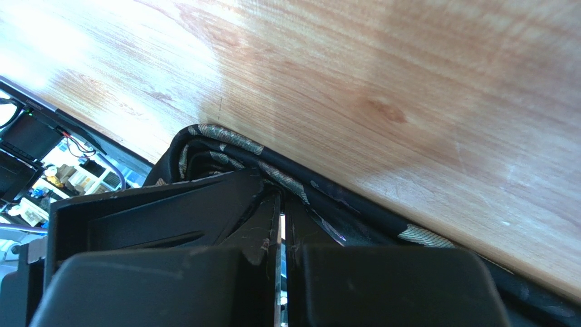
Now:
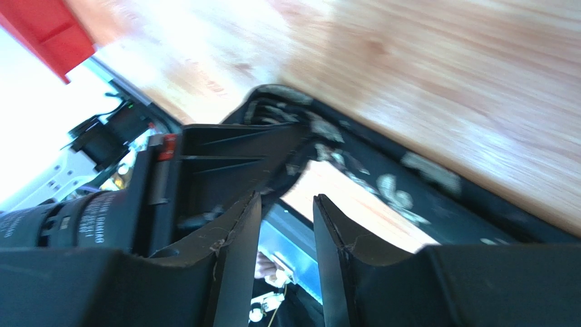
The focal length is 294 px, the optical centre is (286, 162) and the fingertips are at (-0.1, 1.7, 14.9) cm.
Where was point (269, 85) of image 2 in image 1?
[205, 126]
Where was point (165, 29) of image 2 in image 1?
[29, 34]
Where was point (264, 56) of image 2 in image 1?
[187, 89]
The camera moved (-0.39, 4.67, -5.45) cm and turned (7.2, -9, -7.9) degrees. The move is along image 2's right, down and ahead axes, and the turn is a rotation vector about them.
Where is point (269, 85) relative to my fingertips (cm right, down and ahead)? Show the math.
In image 1: (205, 126)
Lens distortion: small
With the camera's turn undone = (205, 126) rotated by (-7.2, 9, 7.9) degrees = (256, 156)
Disparity in y = 156 − 85 = 71 px
Pixels from centre = 156 − 162 = -6 px
Depth = (focal length × move down − pixels from centre × move ahead) / disparity = (294 × 4.67 − (-6) × (-5.45)) / 71 = (1372.98 − 32.7) / 71 = 1340.28 / 71 = 18.9 cm
Right of the camera = (x − centre x) × depth / focal length = (269 − 286) × 18.9 / 294 = -1.1 cm
Down from the camera = (y − centre y) × depth / focal length = (85 − 162) × 18.9 / 294 = -5.0 cm
Offset = (right, down, depth) − fingertips = (-1.1, -5.0, 18.9) − (-0.1, 1.7, 14.9) = (-1.0, -6.7, 4.0) cm
Would closing now pinch that exact spot? no
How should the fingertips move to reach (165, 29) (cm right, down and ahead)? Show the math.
In image 1: (29, 34)
Lens distortion: small
With the camera's turn undone = (29, 34) rotated by (-7.2, 9, 7.9) degrees = (124, 61)
Disparity in x = 124 − 165 = -41 px
Pixels from centre = 124 − 286 = -162 px
Depth = (focal length × move right − pixels from centre × move ahead) / disparity = (294 × (-0.39) − (-162) × (-5.45)) / (-41) = (-114.66 − 882.9) / (-41) = -997.56 / (-41) = 24.3 cm
Right of the camera ≈ -10.2 cm
Down from the camera ≈ -11.1 cm
Offset = (right, down, depth) − fingertips = (-10.2, -11.1, 24.3) − (-0.1, 1.7, 14.9) = (-10.1, -12.8, 9.4) cm
Would closing now pinch that exact spot? no
